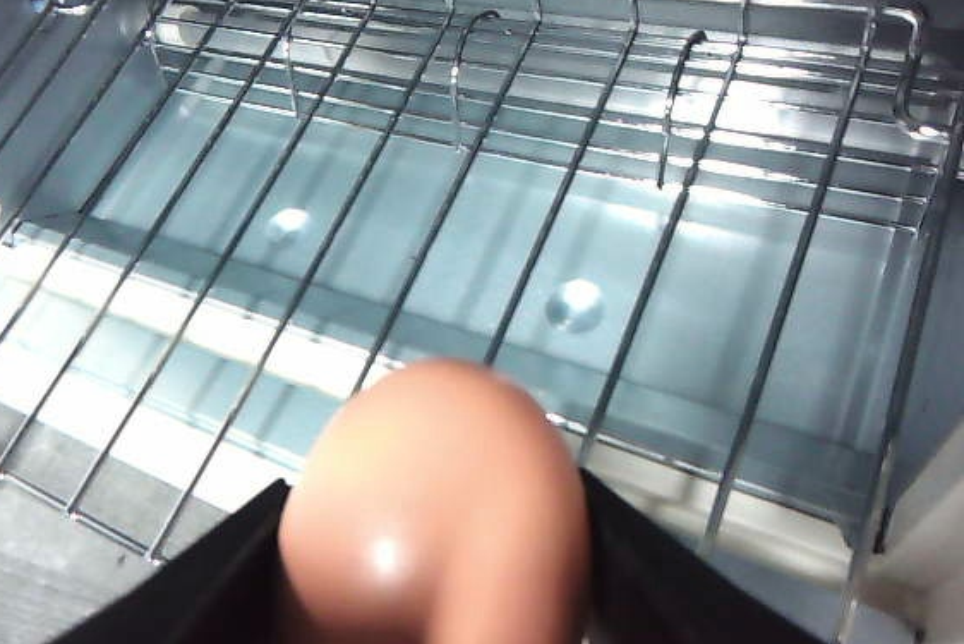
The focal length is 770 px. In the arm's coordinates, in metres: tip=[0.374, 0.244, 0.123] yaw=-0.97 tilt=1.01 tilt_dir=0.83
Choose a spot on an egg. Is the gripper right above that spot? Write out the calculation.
Egg: pixel (433, 541)
Spot straight below the gripper: (434, 499)
Offset right in the image ≈ 0.011 m
Offset up in the image ≈ -0.017 m
Image right, in the arm's axes = (cos(yaw), sin(yaw)) = (cos(-0.97), sin(-0.97)) = (0.565, -0.825)
Image up, in the arm's axes = (-sin(yaw), cos(yaw)) = (0.825, 0.565)
Move = offset right * image right + offset up * image up = 0.011 * (0.565, -0.825) + (-0.017) * (0.825, 0.565) = (-0.008, -0.019) m
Goal = tip + move = (0.374, 0.244) + (-0.008, -0.019) = (0.366, 0.225) m
Length of the move = sqrt((-0.008)^2 + (-0.019)^2) = 0.021 m
Lined up (within 0.02 m)? 0.021 >= 0.02, so no
